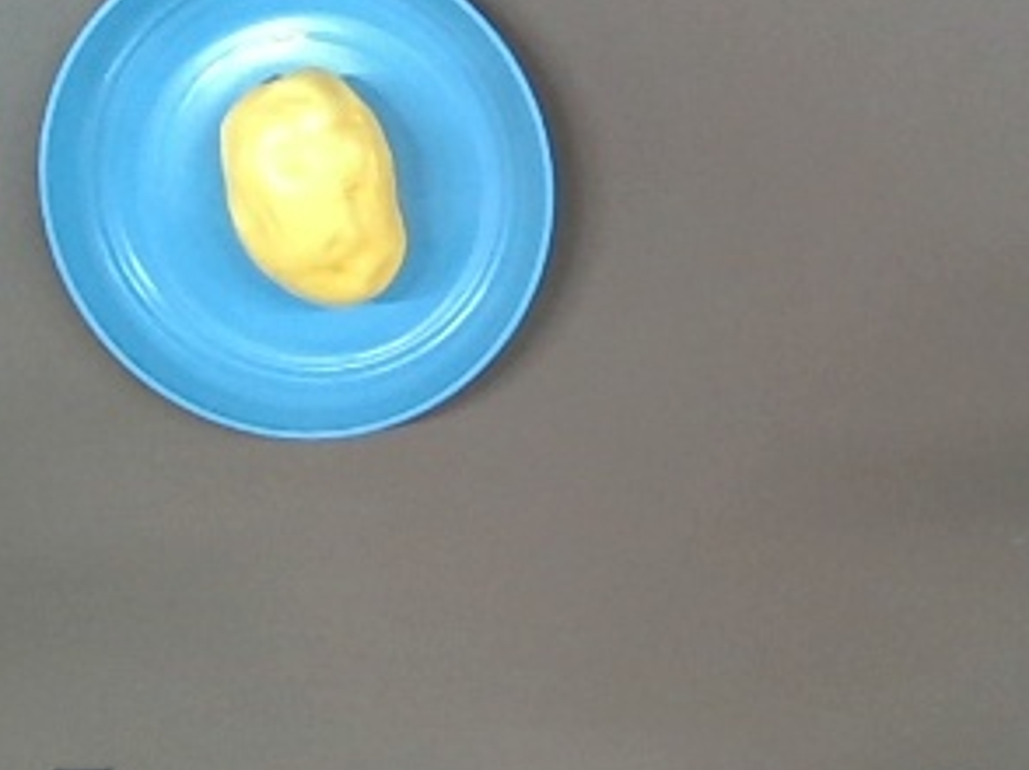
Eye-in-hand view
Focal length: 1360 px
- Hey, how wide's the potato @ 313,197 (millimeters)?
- 62 millimeters
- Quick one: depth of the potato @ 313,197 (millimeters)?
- 497 millimeters
